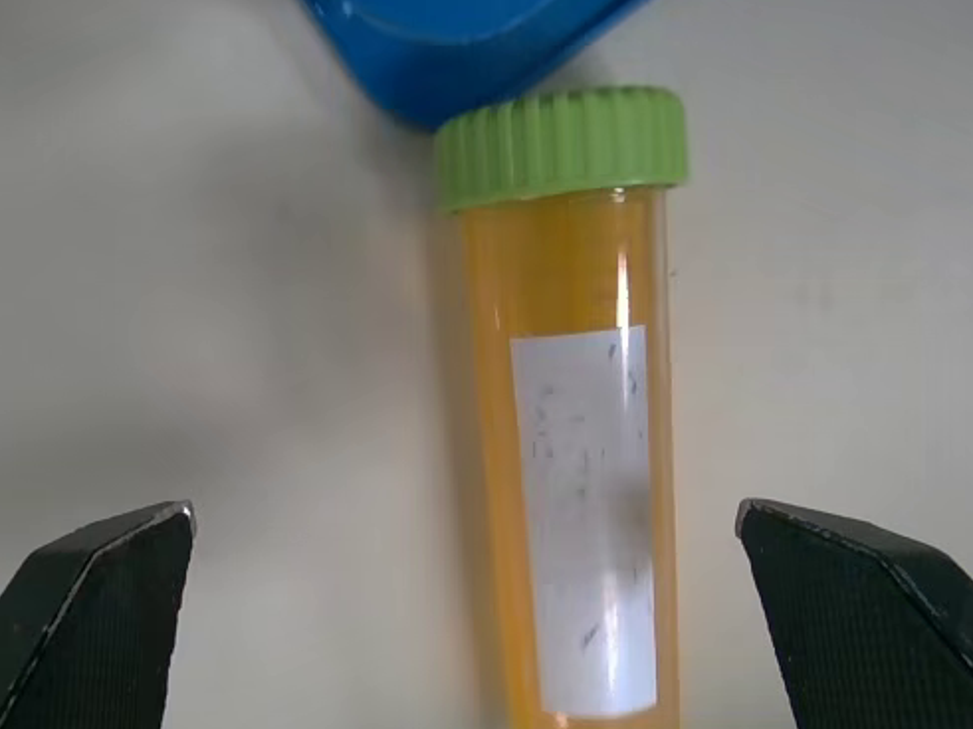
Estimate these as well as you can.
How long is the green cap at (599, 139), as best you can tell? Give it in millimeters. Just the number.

33

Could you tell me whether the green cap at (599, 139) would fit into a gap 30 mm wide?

Yes.

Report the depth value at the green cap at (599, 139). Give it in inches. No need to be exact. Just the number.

4

